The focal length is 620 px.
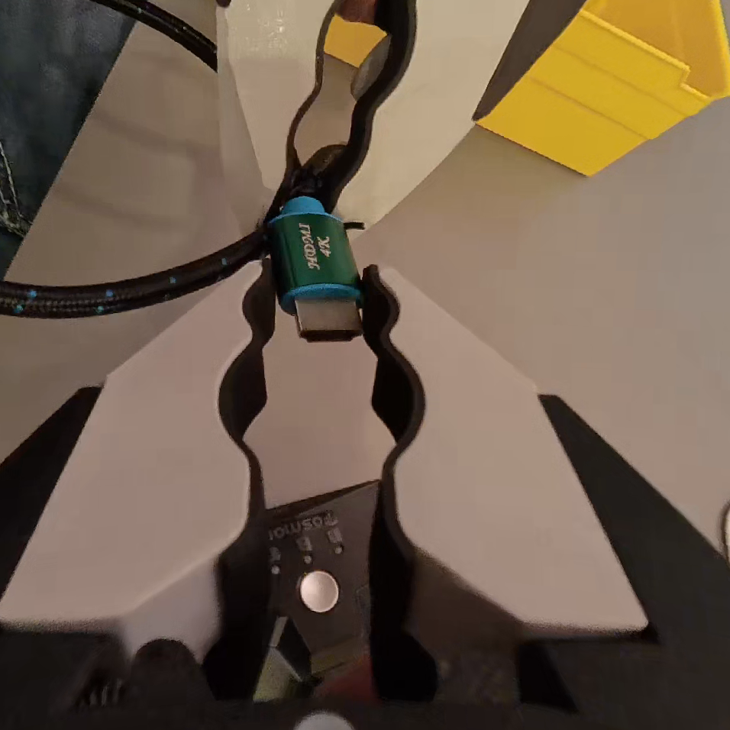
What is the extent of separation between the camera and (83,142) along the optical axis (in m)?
0.29

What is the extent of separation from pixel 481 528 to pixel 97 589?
0.144 ft

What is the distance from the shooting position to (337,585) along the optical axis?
0.24m

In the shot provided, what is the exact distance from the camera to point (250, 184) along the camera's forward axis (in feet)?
0.49

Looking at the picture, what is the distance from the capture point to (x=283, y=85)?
13.8 cm

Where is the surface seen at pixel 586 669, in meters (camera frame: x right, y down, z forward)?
(0.021, 0.029, 0.063)

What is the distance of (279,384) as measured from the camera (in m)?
0.29

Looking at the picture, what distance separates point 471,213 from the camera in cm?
38.4

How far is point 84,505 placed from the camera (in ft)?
0.24

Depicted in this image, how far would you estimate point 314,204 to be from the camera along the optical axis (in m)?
0.15

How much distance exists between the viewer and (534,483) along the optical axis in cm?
8.2

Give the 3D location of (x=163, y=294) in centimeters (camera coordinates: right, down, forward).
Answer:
(-4.5, -1.6, 13.1)

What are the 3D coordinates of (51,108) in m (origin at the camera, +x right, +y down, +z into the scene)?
(-0.166, -0.135, 0.304)
